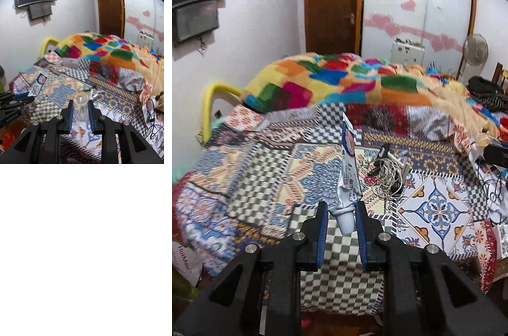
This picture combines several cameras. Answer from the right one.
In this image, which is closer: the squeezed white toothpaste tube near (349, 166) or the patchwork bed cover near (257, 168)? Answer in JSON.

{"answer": "squeezed white toothpaste tube"}

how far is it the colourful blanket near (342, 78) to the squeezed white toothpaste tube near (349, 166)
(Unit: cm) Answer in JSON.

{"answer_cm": 62}

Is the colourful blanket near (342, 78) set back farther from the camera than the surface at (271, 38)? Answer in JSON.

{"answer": false}

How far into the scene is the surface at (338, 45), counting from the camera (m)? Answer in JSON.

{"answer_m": 2.05}

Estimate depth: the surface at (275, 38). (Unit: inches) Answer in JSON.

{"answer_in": 53}

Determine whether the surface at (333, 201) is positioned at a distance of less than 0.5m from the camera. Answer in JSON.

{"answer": true}

